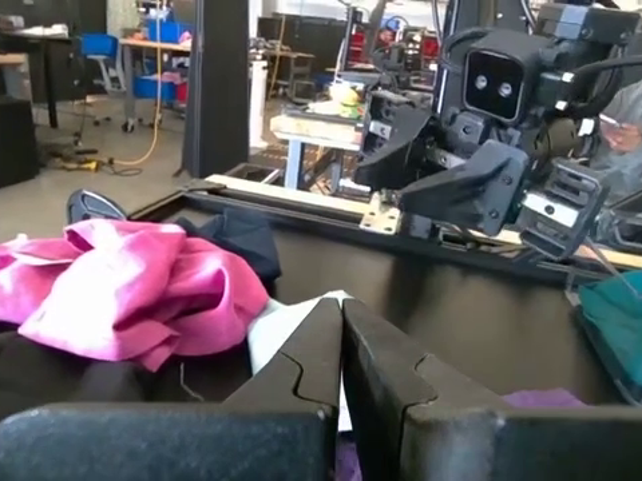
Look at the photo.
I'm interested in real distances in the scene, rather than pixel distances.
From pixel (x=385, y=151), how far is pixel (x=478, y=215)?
7.3 cm.
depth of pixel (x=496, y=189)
27.1 cm.
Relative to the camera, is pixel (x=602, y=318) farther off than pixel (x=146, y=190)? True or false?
False.
